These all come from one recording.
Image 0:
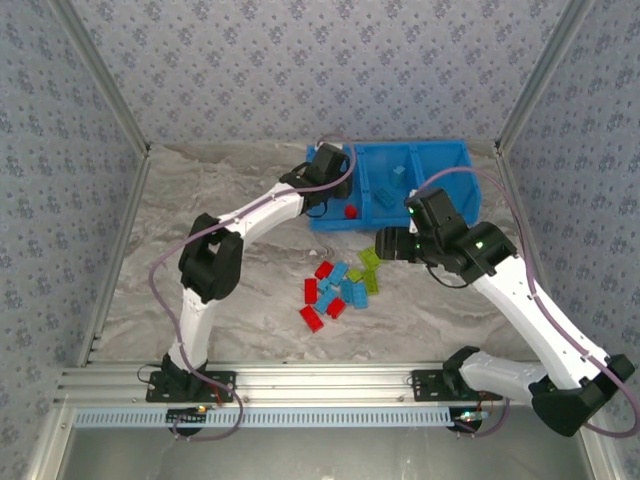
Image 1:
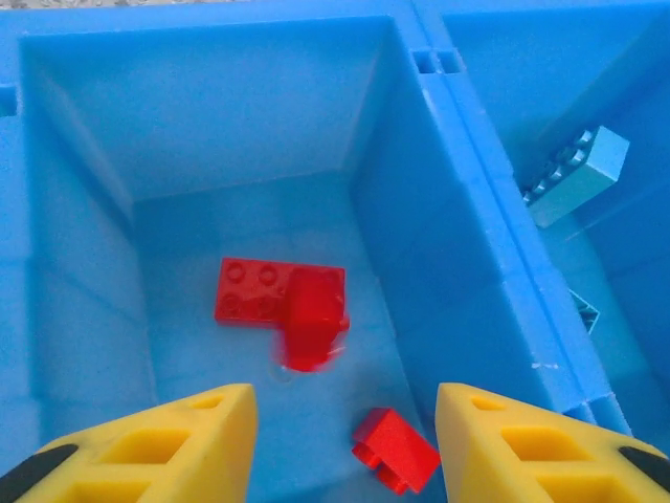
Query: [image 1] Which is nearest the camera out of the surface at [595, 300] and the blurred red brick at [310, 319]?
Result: blurred red brick at [310, 319]
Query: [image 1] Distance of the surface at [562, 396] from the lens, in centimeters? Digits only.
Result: 11.8
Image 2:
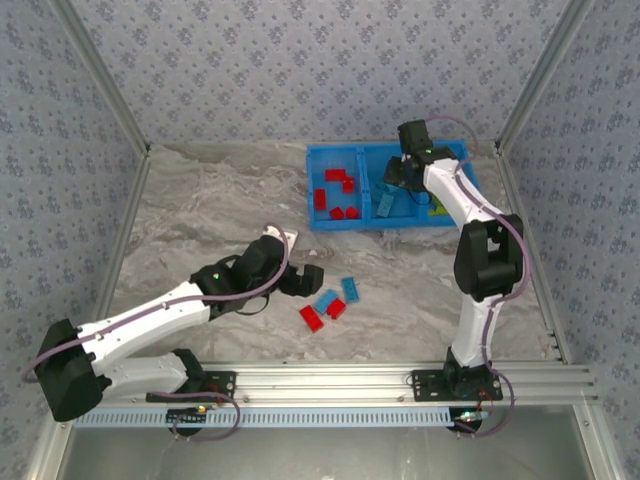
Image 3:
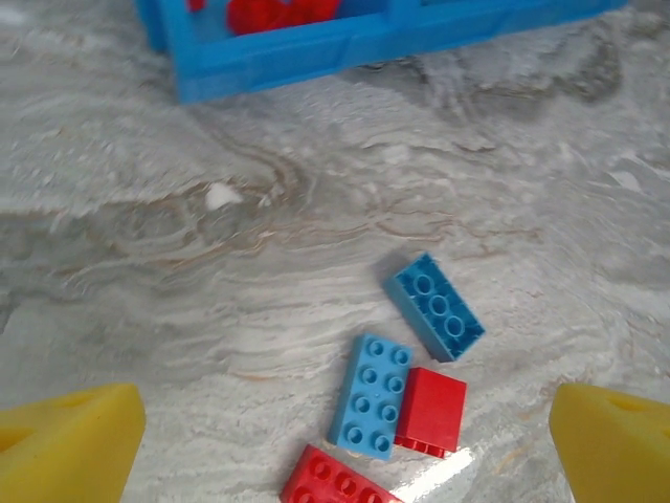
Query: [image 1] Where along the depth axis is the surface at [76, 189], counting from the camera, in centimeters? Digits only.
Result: 15.1
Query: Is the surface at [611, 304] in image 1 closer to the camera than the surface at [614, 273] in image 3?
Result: Yes.
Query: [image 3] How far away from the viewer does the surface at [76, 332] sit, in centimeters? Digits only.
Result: 21.4
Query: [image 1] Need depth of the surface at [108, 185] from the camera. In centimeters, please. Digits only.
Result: 19.3
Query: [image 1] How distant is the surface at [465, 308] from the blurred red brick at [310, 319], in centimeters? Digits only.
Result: 6.9
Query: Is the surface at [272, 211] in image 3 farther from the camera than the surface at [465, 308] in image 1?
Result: Yes.
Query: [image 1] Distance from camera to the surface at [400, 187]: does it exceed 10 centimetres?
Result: Yes.
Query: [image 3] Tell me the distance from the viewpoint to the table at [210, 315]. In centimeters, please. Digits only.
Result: 23.6
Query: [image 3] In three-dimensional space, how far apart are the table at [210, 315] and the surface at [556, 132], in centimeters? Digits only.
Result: 33.6
